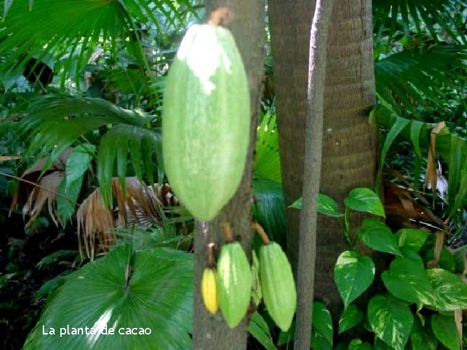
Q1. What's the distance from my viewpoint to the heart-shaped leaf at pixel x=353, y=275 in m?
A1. 1.54 meters

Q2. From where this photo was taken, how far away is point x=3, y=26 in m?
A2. 1.84 meters

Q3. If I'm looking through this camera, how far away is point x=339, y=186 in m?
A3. 1.65 meters

